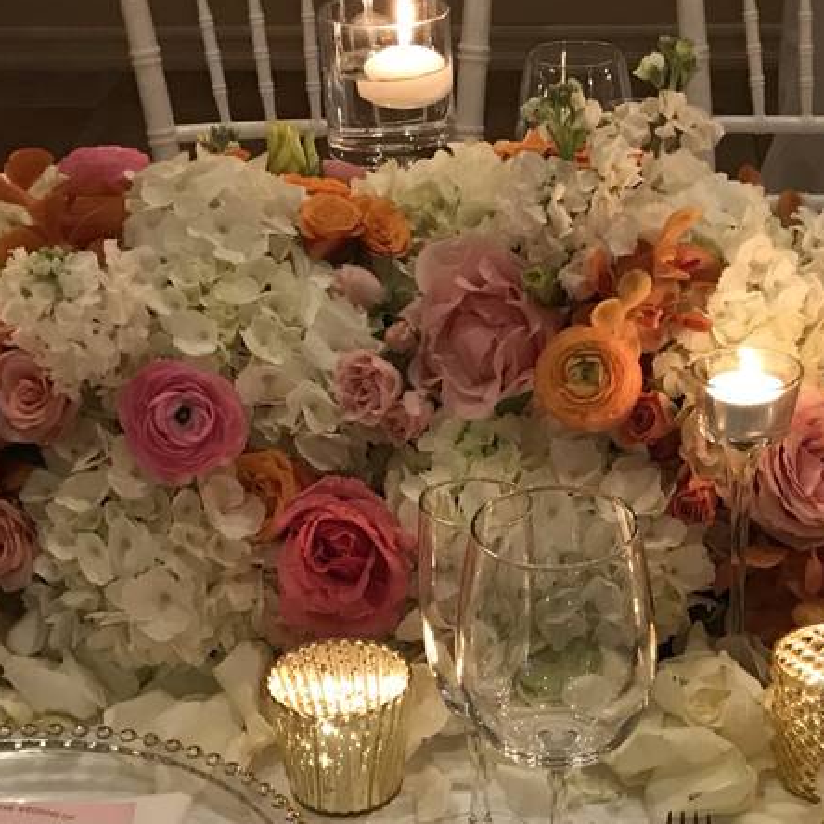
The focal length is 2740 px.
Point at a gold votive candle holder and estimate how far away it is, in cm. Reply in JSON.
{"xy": [340, 722], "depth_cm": 126.0}
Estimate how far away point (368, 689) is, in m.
1.286
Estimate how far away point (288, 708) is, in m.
1.260
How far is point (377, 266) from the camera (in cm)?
139.5
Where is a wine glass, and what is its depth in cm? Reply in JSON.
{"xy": [555, 698], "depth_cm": 114.0}
